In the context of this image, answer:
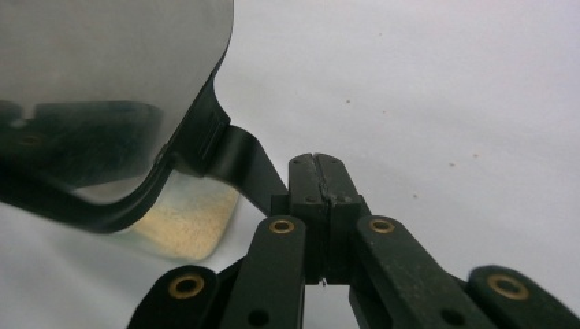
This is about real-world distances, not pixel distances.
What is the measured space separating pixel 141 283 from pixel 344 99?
0.507 feet

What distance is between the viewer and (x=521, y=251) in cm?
13.2

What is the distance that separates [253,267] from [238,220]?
0.343 ft

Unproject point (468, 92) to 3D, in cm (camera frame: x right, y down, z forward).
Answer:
(10.6, -4.2, 17.5)

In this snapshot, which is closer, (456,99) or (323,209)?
(323,209)

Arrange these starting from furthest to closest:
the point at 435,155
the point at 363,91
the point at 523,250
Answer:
1. the point at 363,91
2. the point at 435,155
3. the point at 523,250

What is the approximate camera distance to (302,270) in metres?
0.058

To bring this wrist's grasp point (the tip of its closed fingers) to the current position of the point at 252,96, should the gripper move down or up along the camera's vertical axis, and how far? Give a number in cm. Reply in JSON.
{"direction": "up", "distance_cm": 5.2}

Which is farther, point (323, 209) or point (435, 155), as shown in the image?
point (435, 155)

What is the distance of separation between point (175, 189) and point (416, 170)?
5.35 inches

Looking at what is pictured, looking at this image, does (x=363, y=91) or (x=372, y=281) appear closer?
(x=372, y=281)

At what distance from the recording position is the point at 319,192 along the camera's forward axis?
83 millimetres

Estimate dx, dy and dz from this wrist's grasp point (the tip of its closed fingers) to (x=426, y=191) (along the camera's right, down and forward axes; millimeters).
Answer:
(61, 7, 39)

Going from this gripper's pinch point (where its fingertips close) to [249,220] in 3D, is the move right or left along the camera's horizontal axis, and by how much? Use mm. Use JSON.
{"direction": "left", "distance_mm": 30}

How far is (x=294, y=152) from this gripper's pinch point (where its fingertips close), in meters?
0.064

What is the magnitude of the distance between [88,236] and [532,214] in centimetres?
23.3

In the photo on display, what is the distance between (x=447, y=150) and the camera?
0.525ft

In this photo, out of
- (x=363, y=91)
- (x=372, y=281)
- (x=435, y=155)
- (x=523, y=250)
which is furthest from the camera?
(x=363, y=91)

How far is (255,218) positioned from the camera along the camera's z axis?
15.9 centimetres

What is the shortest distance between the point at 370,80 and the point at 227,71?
0.100m

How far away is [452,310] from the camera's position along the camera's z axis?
1.87 inches

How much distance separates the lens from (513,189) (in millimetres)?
145

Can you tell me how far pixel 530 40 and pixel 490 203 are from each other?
11.8 cm

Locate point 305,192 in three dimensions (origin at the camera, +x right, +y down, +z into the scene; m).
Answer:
(0.005, 0.008, 0.083)

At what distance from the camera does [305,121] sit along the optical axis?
0.603 ft

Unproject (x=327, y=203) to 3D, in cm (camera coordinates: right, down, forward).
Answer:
(1.0, 1.0, 7.9)

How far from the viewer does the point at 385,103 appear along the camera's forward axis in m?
0.181
